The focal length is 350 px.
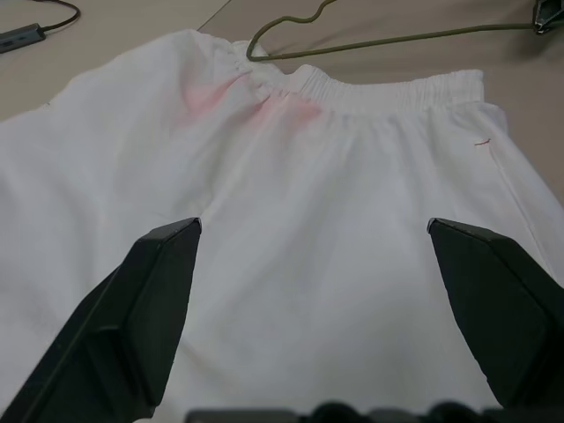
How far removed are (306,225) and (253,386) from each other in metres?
0.096

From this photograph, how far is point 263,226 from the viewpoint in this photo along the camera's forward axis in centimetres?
21.9

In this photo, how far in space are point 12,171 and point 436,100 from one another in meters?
0.333

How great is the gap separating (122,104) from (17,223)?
12.3 centimetres

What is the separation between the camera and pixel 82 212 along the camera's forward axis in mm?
237

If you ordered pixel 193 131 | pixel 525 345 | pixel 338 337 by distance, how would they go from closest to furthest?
pixel 525 345 < pixel 338 337 < pixel 193 131

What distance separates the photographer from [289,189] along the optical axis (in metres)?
0.234

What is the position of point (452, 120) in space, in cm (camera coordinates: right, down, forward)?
(11.3, -6.2, 23.1)

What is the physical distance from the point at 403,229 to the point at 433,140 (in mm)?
72

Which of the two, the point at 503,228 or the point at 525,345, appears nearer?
the point at 525,345

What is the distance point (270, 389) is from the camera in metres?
0.161

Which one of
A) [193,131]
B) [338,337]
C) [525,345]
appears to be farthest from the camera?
[193,131]

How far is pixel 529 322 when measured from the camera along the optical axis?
0.212 feet

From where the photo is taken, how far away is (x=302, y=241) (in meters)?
0.210

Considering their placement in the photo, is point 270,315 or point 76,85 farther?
point 76,85

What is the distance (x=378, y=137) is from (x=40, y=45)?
0.455m

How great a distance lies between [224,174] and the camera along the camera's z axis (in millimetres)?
243

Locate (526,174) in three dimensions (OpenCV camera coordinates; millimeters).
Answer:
(136, -22, 193)

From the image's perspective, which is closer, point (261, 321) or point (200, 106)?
point (261, 321)

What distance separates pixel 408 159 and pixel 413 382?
0.143 meters

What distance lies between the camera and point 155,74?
0.302 m

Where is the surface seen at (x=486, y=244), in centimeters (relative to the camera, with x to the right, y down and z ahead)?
(4.6, 0.7, 7.8)

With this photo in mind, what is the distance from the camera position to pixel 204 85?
308mm
